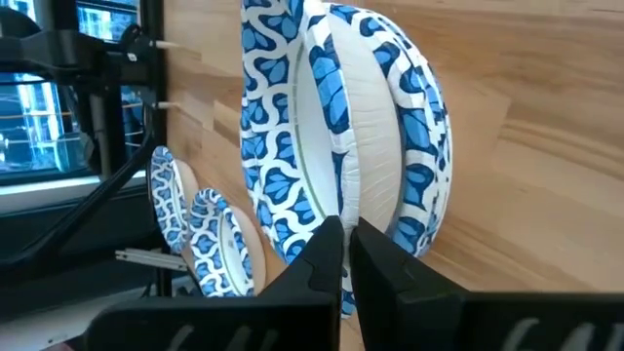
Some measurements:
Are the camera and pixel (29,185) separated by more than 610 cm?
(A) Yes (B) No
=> B
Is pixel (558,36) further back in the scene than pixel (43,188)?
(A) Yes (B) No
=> B
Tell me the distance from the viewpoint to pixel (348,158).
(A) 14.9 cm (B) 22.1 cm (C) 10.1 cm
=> C
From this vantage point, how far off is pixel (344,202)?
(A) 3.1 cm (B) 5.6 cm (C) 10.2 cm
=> C
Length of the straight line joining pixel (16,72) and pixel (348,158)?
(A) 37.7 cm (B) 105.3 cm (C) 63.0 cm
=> C
